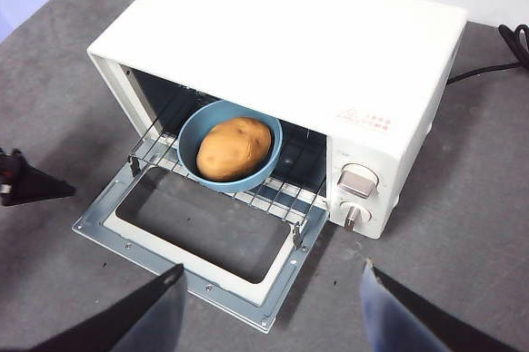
The horizontal offset in the image from the tool tip to the blue bowl at pixel (195, 130) is 8.9 cm left.
From the lens, the blue bowl at pixel (195, 130) is about 47.1 cm away.
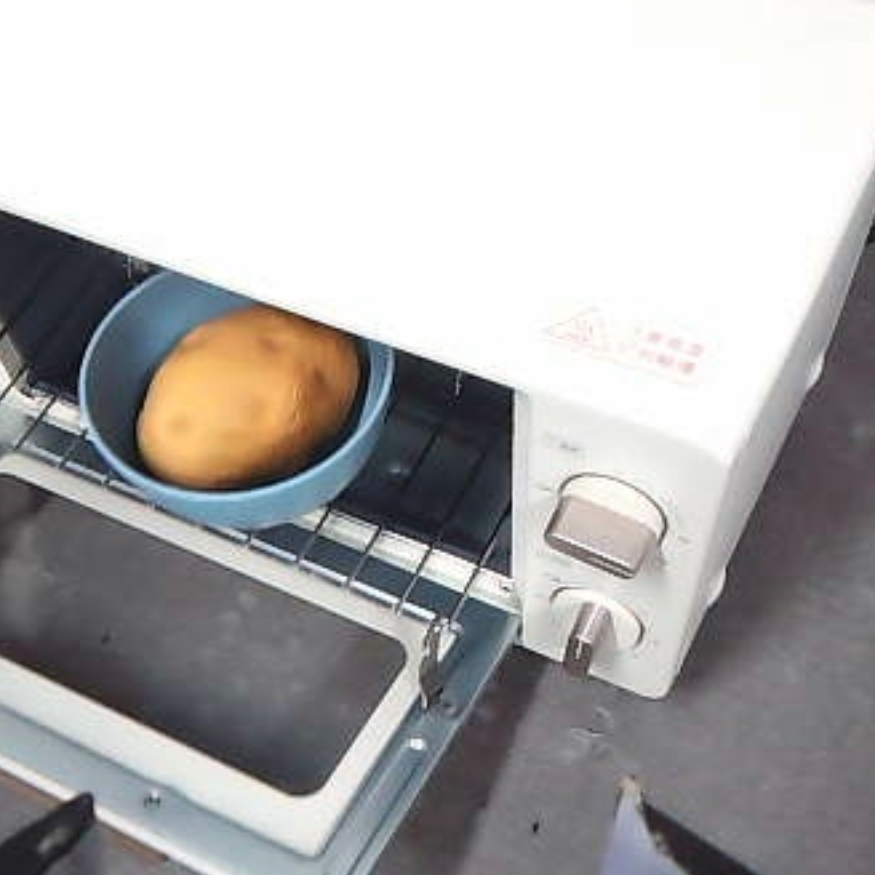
The horizontal offset in the image from the tool tip to the knobs is 7.9 cm right.
From the lens, the blue bowl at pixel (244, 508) is about 42.1 cm away.
